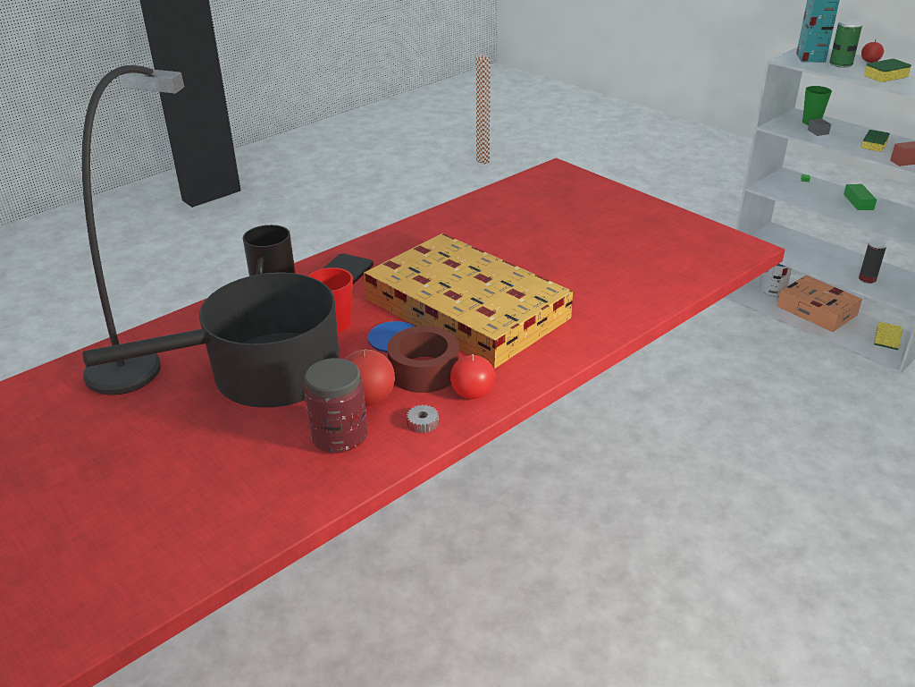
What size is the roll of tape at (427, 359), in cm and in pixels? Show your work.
Actual size ~ 10.5 cm
Endpoints: (388, 359), (458, 359)
Size in pixels = 458 - 388 = 70 px
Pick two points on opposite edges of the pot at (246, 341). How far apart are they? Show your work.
Actual size ~ 35.0 cm
Endpoints: (83, 355), (337, 334)
Size in pixels = sqrt((337 - 83)**2 + (355 - 334)**2) = 255 px
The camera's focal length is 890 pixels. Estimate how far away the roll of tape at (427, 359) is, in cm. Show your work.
Distance from the camera = focal length * actual size / size in pixels = 890 * 10.5 / 70 = 133.5 cm
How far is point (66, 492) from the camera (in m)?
1.168
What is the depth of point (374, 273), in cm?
151.5
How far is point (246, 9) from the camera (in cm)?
408.1
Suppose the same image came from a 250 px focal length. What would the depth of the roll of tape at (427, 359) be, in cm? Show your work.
Distance from the camera = focal length * actual size / size in pixels = 250 * 10.5 / 70 = 37.5 cm
